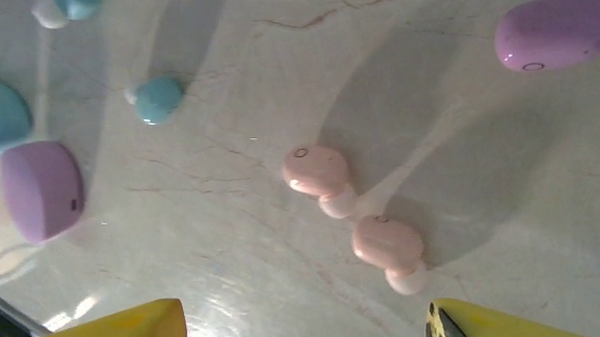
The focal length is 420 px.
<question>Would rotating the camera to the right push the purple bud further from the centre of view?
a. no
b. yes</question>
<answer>a</answer>
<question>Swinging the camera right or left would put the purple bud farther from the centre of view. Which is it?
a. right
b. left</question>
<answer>b</answer>
